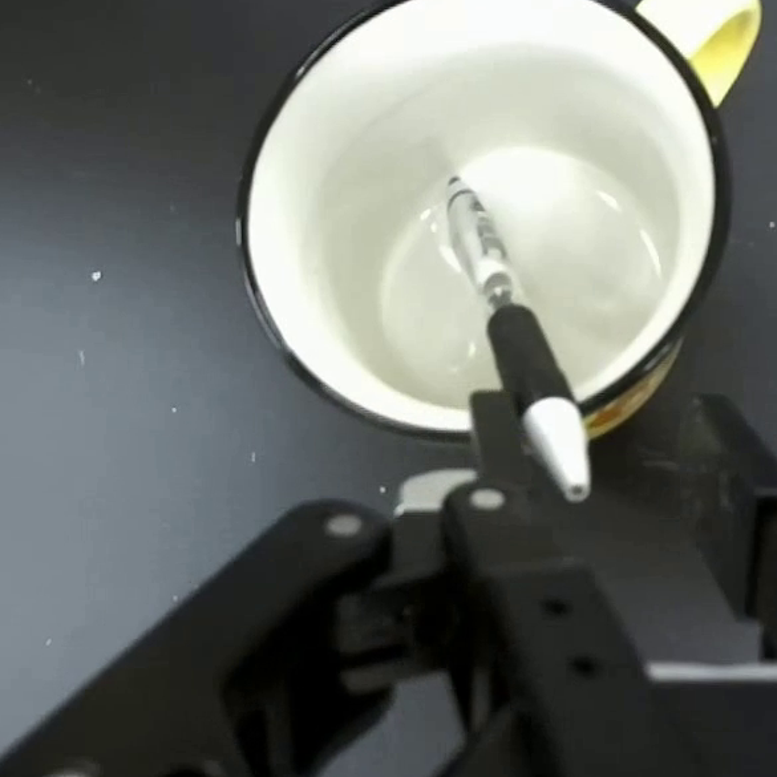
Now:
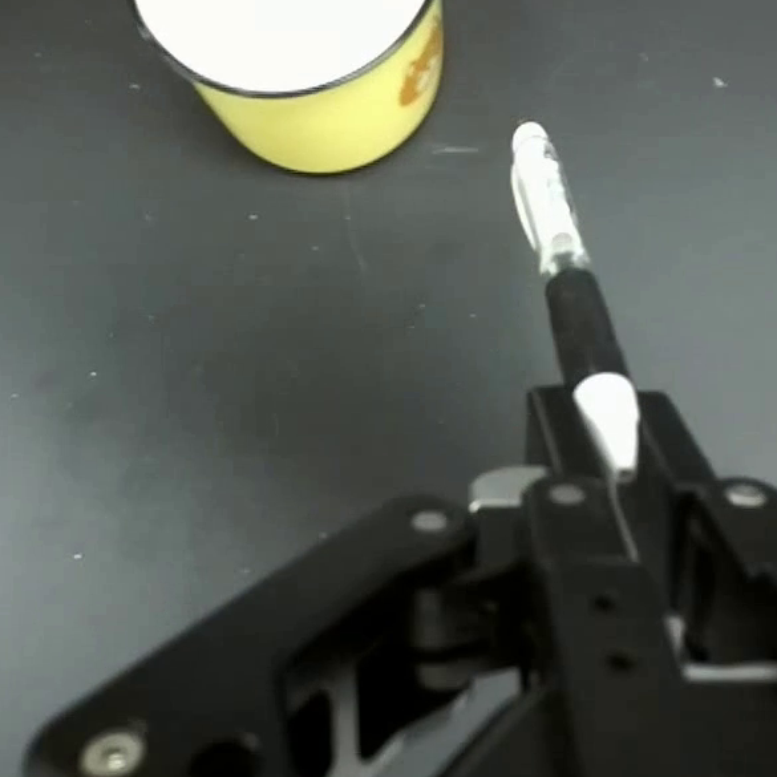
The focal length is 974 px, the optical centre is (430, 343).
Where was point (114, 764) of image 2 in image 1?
on the gripper
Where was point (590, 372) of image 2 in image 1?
moved
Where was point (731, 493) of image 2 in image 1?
on the gripper
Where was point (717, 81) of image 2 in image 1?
out of view
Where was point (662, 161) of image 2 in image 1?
out of view
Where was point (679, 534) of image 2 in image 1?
on the gripper
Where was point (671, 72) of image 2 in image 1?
out of view
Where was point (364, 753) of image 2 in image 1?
on the gripper
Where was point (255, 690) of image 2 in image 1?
on the gripper
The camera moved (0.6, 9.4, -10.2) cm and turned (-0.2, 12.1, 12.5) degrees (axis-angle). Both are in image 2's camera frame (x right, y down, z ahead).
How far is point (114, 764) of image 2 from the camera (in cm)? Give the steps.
Same point in image 1: it moves with the camera, so can't triangulate
Depth by eye ≈ 8.2 cm
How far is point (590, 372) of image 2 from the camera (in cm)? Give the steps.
Same point in image 1: it moved, so can't triangulate
Depth by eye ≈ 16.5 cm
